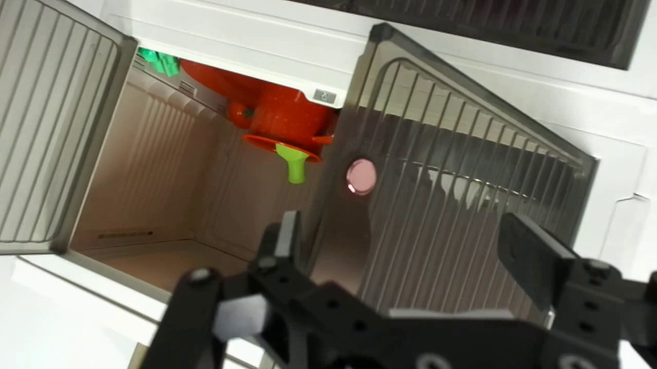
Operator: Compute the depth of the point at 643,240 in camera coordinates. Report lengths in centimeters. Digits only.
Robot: 29.8
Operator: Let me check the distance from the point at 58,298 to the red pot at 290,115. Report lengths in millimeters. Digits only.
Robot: 263
